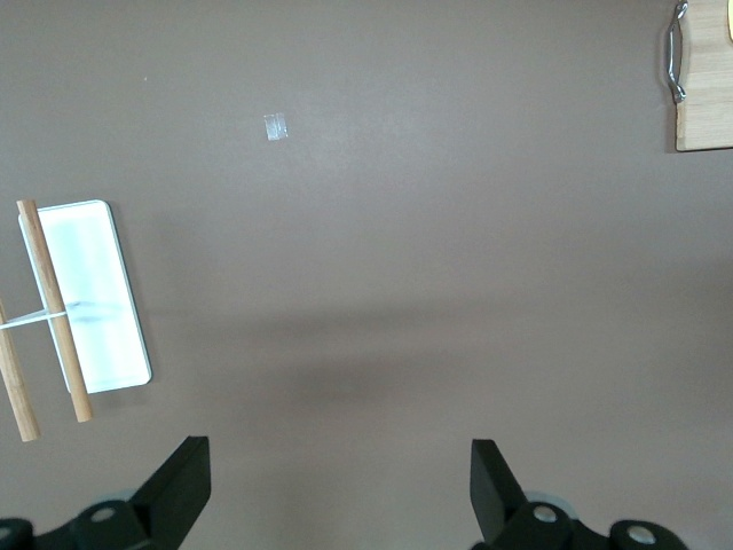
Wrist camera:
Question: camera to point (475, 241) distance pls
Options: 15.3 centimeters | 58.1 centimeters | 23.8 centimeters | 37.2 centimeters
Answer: 58.1 centimeters

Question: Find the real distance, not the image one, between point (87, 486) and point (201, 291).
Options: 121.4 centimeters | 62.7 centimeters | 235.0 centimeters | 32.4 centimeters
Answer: 32.4 centimeters

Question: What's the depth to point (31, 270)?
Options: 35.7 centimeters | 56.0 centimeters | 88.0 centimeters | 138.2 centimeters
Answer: 56.0 centimeters

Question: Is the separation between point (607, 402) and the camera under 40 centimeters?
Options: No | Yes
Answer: No

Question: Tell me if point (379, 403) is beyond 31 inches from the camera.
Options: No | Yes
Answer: No

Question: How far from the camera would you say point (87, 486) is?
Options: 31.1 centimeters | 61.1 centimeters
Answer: 61.1 centimeters

